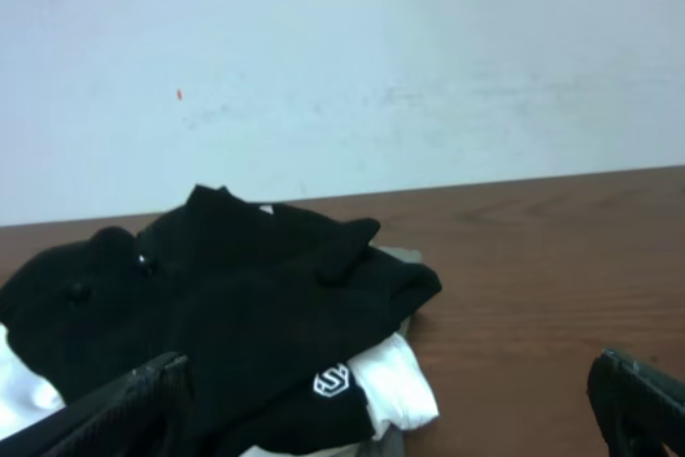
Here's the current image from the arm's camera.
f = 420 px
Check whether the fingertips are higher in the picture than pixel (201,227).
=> No.
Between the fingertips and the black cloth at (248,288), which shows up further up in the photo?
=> In the photo, the black cloth at (248,288) appears further up.
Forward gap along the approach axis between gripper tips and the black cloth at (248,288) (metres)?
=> 0.113 metres forward.
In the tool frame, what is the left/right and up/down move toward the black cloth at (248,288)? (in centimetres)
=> To center the black cloth at (248,288) on the tool axis, the gripper moves 7.6 centimetres to the left and 5.6 centimetres down.
